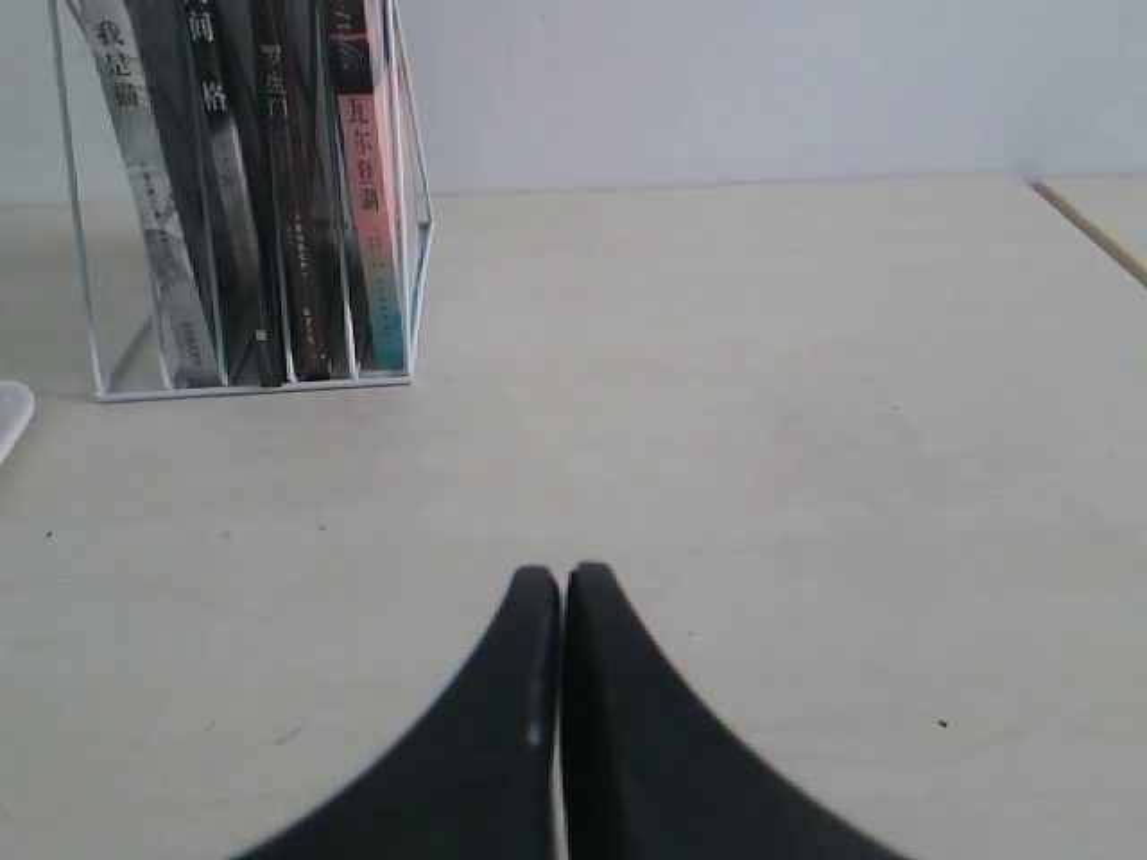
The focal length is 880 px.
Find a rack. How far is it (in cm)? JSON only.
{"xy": [273, 276], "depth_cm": 44.0}
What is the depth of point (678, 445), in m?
0.41
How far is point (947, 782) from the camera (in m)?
0.28
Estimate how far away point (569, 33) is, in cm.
60.1
